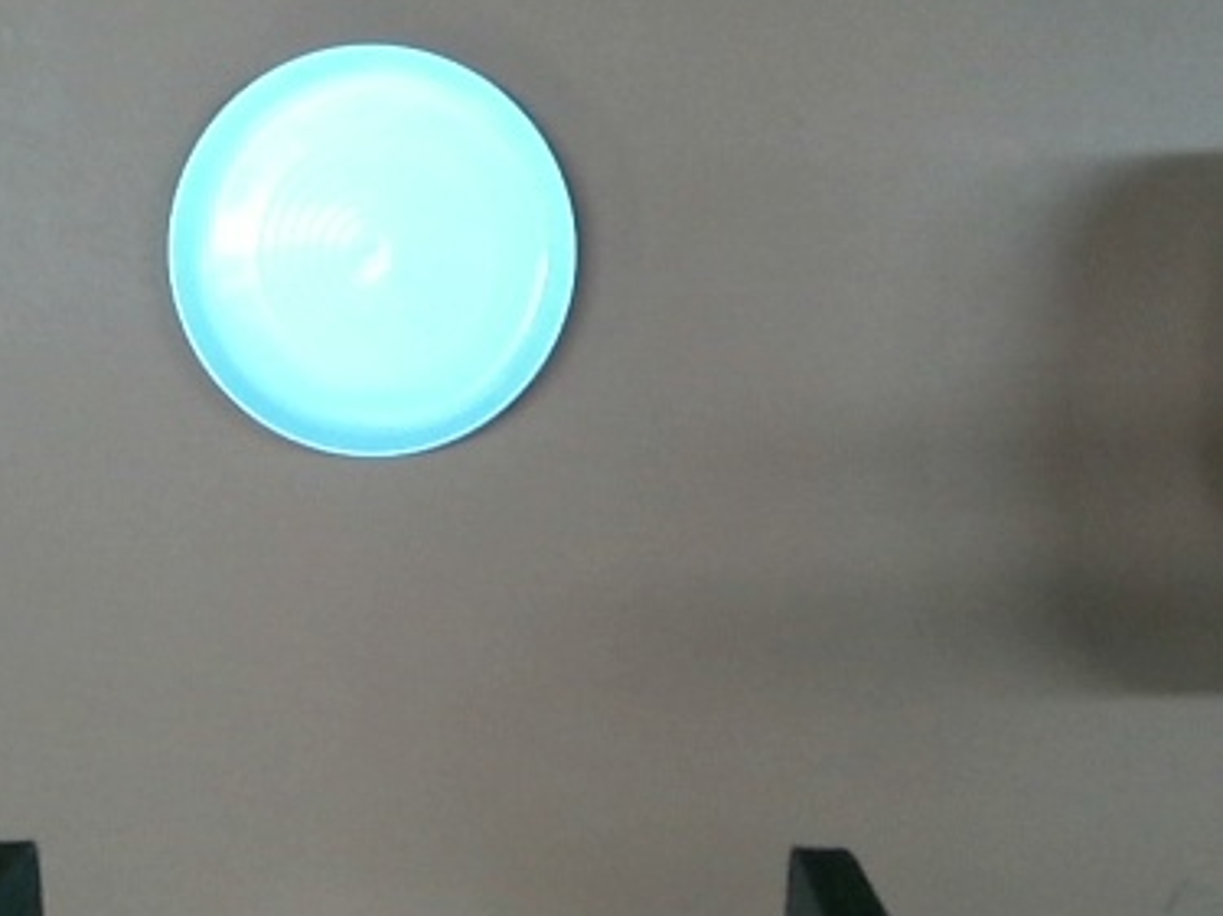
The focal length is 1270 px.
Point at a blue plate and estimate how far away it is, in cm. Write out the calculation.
Pixel: (370, 213)
Edge pixels: (373, 47), (373, 454)
Span in the image = 454 - 47 = 407 px
Actual span ≈ 18.5 cm
Distance from the camera = focal length · actual span / span in the image = 1270 · 18.5 / 407 = 57.7 cm
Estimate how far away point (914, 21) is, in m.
0.58
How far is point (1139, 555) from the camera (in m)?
0.60
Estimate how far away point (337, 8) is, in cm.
58.4
